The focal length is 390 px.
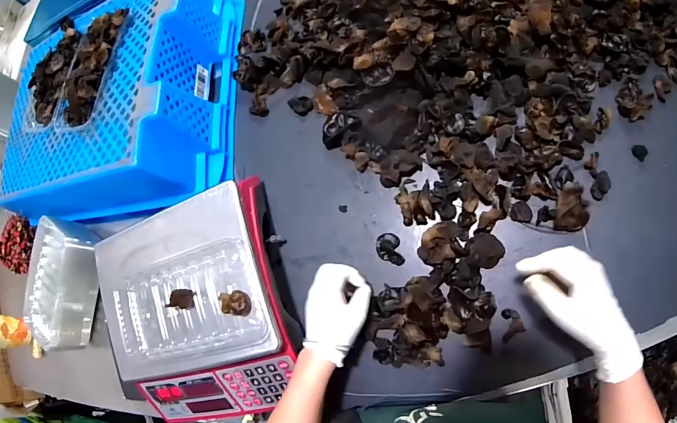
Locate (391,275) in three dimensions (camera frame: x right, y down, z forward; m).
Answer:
(0.069, 0.084, 0.508)

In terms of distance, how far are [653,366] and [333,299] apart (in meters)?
0.77

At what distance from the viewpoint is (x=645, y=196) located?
0.42 metres

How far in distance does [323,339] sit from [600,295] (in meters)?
0.30

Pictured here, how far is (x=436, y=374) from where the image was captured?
47.6cm

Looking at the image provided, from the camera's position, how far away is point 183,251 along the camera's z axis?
19.35 inches

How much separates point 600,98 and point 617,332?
34.1cm

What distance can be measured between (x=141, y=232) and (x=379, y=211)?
0.34m

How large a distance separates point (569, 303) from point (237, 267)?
36.8 cm

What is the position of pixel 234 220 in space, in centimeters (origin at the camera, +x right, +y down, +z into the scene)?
(-13.0, 1.3, 47.7)

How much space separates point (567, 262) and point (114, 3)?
2.709 ft

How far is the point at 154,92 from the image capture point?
19.13 inches

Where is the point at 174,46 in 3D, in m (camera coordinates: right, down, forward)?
(-0.273, -0.256, 0.554)

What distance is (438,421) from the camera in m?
0.32

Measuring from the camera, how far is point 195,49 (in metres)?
0.59

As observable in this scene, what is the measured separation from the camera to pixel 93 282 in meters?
0.64

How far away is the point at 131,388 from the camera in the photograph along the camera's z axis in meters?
0.60

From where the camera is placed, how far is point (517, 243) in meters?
0.47
